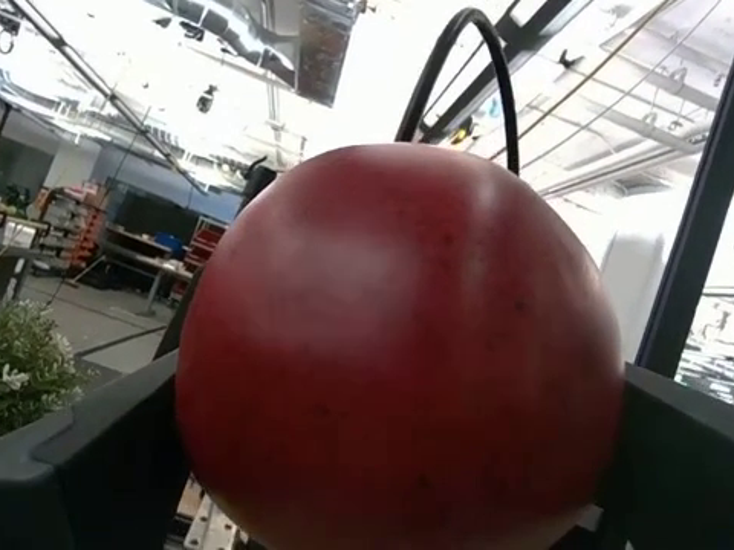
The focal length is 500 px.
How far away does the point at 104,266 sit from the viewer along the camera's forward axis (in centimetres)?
503.0

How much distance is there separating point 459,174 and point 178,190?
5689mm

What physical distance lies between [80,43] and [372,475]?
5439mm

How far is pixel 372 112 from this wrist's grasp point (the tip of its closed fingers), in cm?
423.8

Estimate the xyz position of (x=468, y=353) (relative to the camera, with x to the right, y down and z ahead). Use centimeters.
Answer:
(1.4, 1.1, 6.7)

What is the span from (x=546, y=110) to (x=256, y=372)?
13.023 ft

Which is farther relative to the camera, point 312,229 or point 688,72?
point 688,72

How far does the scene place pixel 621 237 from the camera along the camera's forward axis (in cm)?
386.0

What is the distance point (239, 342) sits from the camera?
0.232 feet

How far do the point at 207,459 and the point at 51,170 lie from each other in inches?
220.33

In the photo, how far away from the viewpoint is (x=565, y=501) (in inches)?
2.92

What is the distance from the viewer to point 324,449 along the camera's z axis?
0.067 meters

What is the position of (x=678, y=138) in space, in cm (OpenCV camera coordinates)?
(198.6, -87.6, 325.1)

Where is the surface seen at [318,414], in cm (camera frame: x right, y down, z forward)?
(-0.7, 1.9, 6.7)

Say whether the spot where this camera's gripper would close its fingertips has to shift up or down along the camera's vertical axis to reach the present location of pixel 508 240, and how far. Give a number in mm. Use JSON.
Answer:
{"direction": "up", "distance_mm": 25}

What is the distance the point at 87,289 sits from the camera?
5081 millimetres

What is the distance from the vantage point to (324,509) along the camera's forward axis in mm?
69

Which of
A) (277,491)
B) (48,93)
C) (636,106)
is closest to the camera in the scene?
(277,491)

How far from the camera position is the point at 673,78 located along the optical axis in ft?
9.809

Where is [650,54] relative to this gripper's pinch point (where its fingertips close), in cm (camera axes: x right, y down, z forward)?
(161.4, -128.4, 279.2)

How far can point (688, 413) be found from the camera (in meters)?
0.075

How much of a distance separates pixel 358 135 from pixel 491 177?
4546 millimetres

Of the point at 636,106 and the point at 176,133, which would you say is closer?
the point at 636,106

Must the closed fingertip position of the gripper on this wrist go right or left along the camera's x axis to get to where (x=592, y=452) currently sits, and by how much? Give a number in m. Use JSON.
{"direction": "right", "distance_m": 0.029}

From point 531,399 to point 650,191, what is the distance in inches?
171.14

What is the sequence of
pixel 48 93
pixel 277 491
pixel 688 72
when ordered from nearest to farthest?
pixel 277 491 < pixel 688 72 < pixel 48 93

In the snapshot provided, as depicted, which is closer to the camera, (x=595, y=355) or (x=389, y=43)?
(x=595, y=355)
